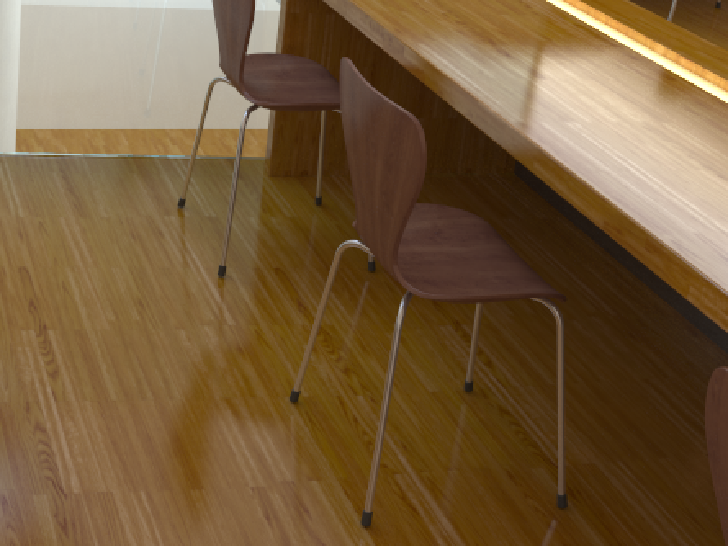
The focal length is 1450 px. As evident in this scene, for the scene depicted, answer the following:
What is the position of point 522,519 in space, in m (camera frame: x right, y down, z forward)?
(0.27, 0.41, 2.51)

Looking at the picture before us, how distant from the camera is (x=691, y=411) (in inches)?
116

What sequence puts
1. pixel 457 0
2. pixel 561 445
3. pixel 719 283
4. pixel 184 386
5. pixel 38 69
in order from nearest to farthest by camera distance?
1. pixel 719 283
2. pixel 561 445
3. pixel 184 386
4. pixel 457 0
5. pixel 38 69

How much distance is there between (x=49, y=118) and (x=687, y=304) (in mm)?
1687

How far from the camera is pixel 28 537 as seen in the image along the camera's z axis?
2280mm

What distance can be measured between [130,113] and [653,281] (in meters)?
1.42

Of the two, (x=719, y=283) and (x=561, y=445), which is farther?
(x=561, y=445)

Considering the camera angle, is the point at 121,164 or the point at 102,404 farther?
the point at 121,164

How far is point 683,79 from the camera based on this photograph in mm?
2930

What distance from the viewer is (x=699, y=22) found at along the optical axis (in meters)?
4.49

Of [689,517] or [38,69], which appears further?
[38,69]

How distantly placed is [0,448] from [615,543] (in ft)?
3.45

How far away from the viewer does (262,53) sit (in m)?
3.48

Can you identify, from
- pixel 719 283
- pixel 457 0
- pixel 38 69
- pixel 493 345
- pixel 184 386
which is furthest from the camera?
pixel 38 69

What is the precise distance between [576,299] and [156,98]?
1.25m

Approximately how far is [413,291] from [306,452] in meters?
0.44

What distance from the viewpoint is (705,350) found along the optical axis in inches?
126

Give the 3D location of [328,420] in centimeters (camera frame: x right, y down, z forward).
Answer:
(-7, 27, 273)

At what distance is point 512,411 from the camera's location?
2.85m

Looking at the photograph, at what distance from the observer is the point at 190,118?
387cm

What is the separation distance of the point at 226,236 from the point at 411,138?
110cm

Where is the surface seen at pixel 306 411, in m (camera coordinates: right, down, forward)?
(-0.11, 0.26, 2.75)

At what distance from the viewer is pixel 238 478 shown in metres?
2.51
